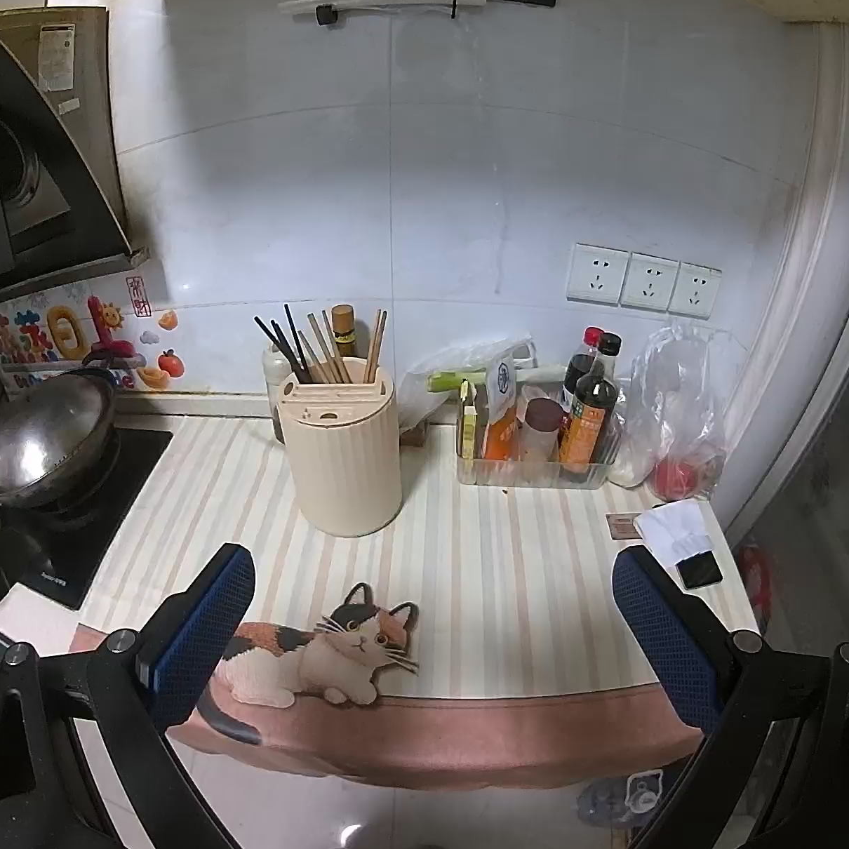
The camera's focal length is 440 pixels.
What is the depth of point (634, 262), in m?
0.568
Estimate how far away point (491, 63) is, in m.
0.400
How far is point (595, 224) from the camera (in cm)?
54.0
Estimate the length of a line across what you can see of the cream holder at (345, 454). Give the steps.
Actual span ≈ 14.0 cm
Edges: (286, 454), (399, 442)
Span in the image = √((399 - 286)² + (454 - 442)²) = 114 px
